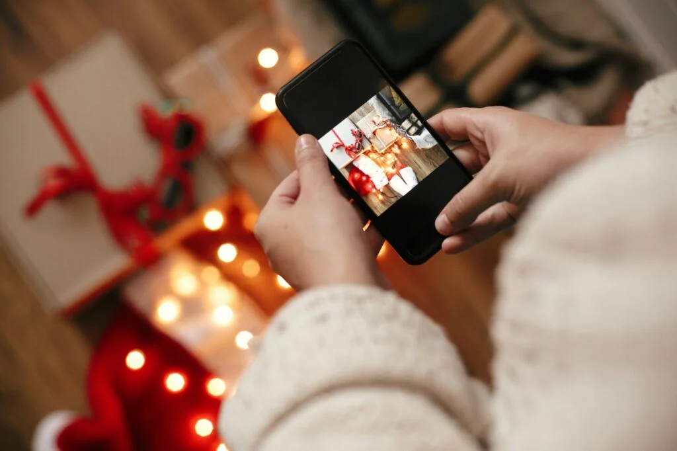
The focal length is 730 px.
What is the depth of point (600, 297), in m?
0.250
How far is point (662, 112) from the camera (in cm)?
35.1
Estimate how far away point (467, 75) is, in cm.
66.0
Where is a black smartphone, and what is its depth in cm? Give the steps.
Position in the image: (375, 145)
Edge pixels: (317, 60), (441, 245)
Apparent span = √((441 − 317)² + (245 − 60)²) = 223 px
Real span ≈ 13.8 cm
Distance from the camera = focal length × real span / apparent span = 730 × 13.8 / 223 = 45.2 cm
